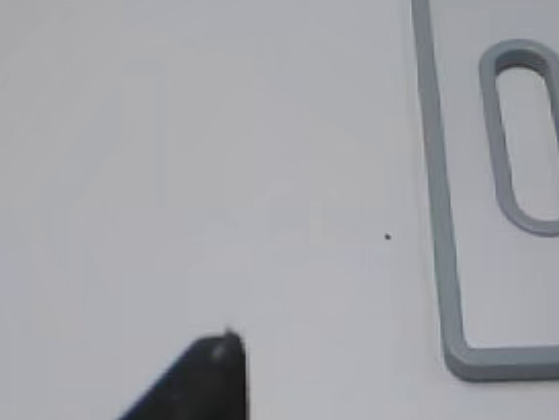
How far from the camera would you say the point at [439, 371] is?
Close to 0.373 m.
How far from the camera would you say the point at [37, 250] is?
Close to 0.425 m.
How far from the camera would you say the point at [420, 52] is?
Close to 0.472 m.
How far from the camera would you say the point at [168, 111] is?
Close to 0.465 m.
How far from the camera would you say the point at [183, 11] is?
Close to 0.506 m.
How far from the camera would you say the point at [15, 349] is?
Close to 0.398 m.
